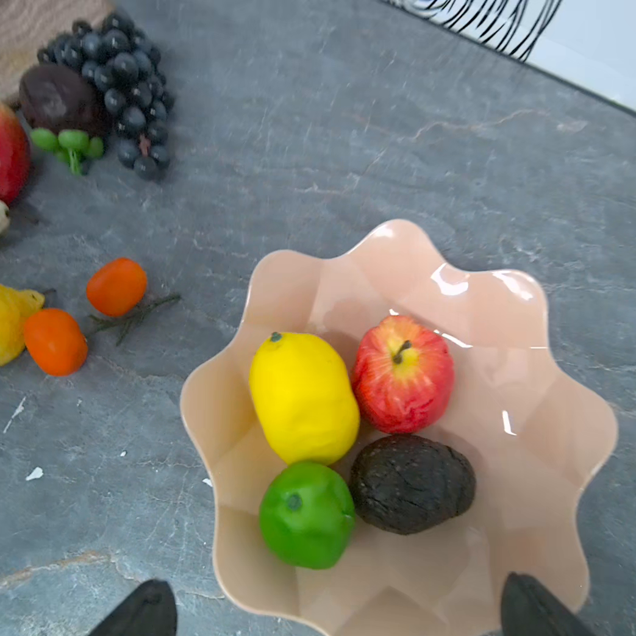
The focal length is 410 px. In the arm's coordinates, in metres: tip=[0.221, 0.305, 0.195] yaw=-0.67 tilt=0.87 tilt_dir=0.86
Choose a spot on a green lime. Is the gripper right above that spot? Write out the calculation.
Green lime: pixel (308, 507)
Where the gripper would land: (321, 571)
Error right in the image ~ -0.007 m
Error up in the image ~ 0.026 m
Image right, in the arm's axes = (cos(yaw), sin(yaw)) = (cos(-0.67), sin(-0.67)) = (0.784, -0.621)
Image up, in the arm's axes = (-sin(yaw), cos(yaw)) = (0.621, 0.784)
Move = error right * image right + error up * image up = -0.007 * (0.784, -0.621) + 0.026 * (0.621, 0.784) = (0.011, 0.025) m
Goal = tip + move = (0.221, 0.305) + (0.011, 0.025) = (0.232, 0.330) m
Distance to move = sqrt(0.011**2 + 0.025**2) = 0.027 m
Lined up (within 0.02 m)? 0.027 >= 0.02, so no
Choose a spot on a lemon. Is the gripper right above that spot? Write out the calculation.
Lemon: pixel (299, 385)
Where the gripper would land: (321, 571)
Error right in the image ~ -0.012 m
Error up in the image ~ 0.085 m
Image right, in the arm's axes = (cos(yaw), sin(yaw)) = (cos(-0.67), sin(-0.67)) = (0.784, -0.621)
Image up, in the arm's axes = (-sin(yaw), cos(yaw)) = (0.621, 0.784)
Move = error right * image right + error up * image up = -0.012 * (0.784, -0.621) + 0.085 * (0.621, 0.784) = (0.043, 0.074) m
Goal = tip + move = (0.221, 0.305) + (0.043, 0.074) = (0.264, 0.379) m
Distance to move = sqrt(0.043**2 + 0.074**2) = 0.086 m
Lined up (within 0.02 m)? 0.086 >= 0.02, so no
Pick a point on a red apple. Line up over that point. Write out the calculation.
Red apple: pixel (405, 374)
Where the gripper would land: (321, 571)
Error right in the image ~ 0.049 m
Error up in the image ~ 0.098 m
Image right, in the arm's axes = (cos(yaw), sin(yaw)) = (cos(-0.67), sin(-0.67)) = (0.784, -0.621)
Image up, in the arm's axes = (-sin(yaw), cos(yaw)) = (0.621, 0.784)
Move = error right * image right + error up * image up = 0.049 * (0.784, -0.621) + 0.098 * (0.621, 0.784) = (0.099, 0.046) m
Goal = tip + move = (0.221, 0.305) + (0.099, 0.046) = (0.320, 0.351) m
Distance to move = sqrt(0.099**2 + 0.046**2) = 0.109 m
Already lined up (within 0.02 m)? 0.109 >= 0.02, so no
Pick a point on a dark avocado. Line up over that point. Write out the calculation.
Dark avocado: pixel (413, 481)
Where the gripper would land: (321, 571)
Error right in the image ~ 0.052 m
Error up in the image ~ 0.042 m
Image right, in the arm's axes = (cos(yaw), sin(yaw)) = (cos(-0.67), sin(-0.67)) = (0.784, -0.621)
Image up, in the arm's axes = (-sin(yaw), cos(yaw)) = (0.621, 0.784)
Move = error right * image right + error up * image up = 0.052 * (0.784, -0.621) + 0.042 * (0.621, 0.784) = (0.067, 0.001) m
Goal = tip + move = (0.221, 0.305) + (0.067, 0.001) = (0.288, 0.306) m
Distance to move = sqrt(0.067**2 + 0.001**2) = 0.067 m
Already lined up (within 0.02 m)? 0.067 >= 0.02, so no
